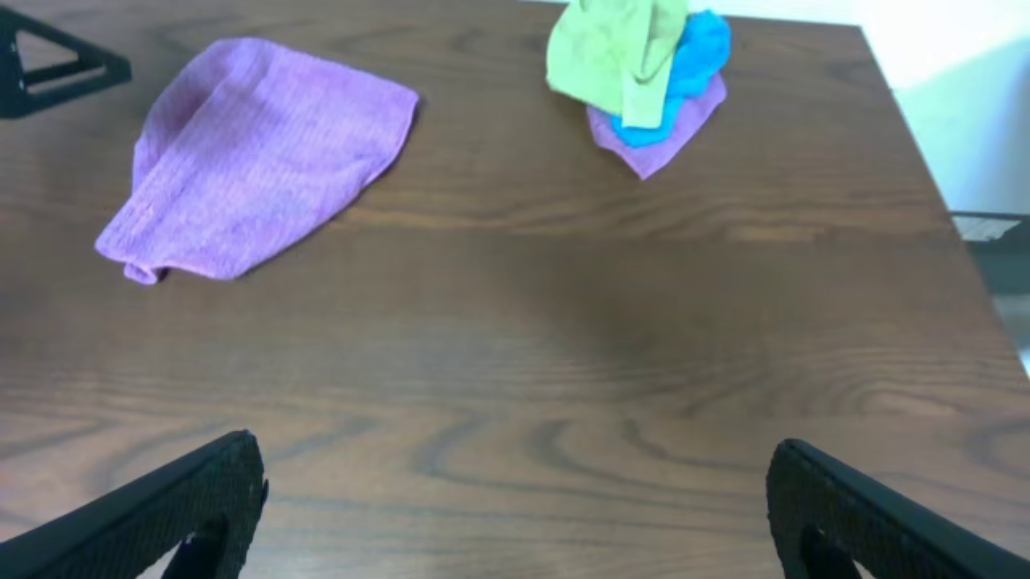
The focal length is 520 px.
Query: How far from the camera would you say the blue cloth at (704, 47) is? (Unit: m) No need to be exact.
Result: 0.56 meters.
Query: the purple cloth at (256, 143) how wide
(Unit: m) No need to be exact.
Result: 0.21 meters.
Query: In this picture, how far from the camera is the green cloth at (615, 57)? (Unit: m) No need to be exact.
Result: 0.52 meters.
